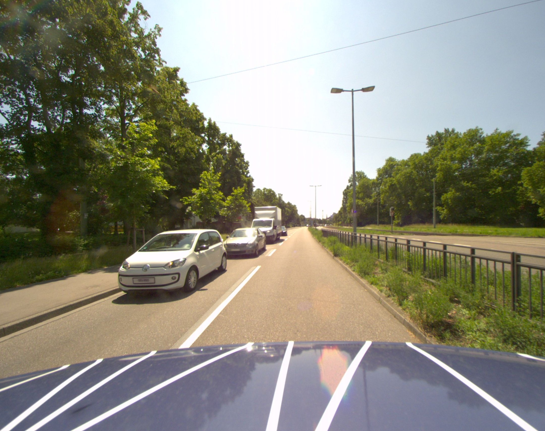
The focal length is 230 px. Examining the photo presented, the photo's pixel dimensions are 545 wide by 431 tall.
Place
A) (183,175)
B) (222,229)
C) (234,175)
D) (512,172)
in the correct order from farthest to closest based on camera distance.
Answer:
(512,172) → (234,175) → (222,229) → (183,175)

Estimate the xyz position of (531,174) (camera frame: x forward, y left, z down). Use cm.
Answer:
(3347, -4141, -652)

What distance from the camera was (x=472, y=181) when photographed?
5343cm

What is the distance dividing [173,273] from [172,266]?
0.69 feet

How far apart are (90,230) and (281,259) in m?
13.7

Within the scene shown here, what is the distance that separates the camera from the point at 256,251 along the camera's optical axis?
37.4 feet

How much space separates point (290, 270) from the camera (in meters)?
8.14

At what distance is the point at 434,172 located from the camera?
61.6m

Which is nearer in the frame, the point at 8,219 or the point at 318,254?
the point at 318,254

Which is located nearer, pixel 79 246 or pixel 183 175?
pixel 79 246

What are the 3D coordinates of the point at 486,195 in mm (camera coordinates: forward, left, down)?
(46038, -46453, -4302)

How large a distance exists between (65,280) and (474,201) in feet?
235

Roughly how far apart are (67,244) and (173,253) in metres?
8.89

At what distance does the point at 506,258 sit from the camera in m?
9.42

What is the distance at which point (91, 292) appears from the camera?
598 centimetres

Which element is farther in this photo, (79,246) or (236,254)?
(79,246)

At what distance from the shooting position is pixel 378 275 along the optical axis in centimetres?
621

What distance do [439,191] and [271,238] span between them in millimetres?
57506

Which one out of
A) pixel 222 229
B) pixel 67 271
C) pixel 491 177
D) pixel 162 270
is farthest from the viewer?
pixel 491 177

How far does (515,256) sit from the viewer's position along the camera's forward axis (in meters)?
10.0

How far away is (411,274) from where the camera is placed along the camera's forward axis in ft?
17.8

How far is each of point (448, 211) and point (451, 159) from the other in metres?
13.4

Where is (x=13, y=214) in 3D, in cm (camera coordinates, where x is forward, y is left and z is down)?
(4559, 4625, 7)
